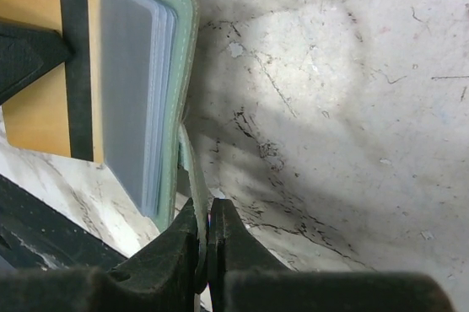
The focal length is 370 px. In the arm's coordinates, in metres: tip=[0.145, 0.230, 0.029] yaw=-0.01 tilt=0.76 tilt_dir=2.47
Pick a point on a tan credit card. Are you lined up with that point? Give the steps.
Tan credit card: pixel (54, 110)
Going straight down, the gripper lands at: (237, 186)
Offset right in the picture ≈ -0.085 m
Offset up in the picture ≈ 0.027 m
Picture right, in the arm's axes = (cos(yaw), sin(yaw)) = (cos(-0.01), sin(-0.01)) = (1.000, -0.010)
Picture up, in the arm's axes = (-sin(yaw), cos(yaw)) = (0.010, 1.000)
Move = offset right × picture right + offset up × picture up = -0.085 × (1.000, -0.010) + 0.027 × (0.010, 1.000) = (-0.085, 0.028) m
Target = tip + move = (0.145, 0.230) + (-0.085, 0.028) = (0.060, 0.258) m
Length of the move = √((-0.085)² + 0.028²) = 0.089 m
Lined up (within 0.02 m)? 0.089 ≥ 0.02, so no
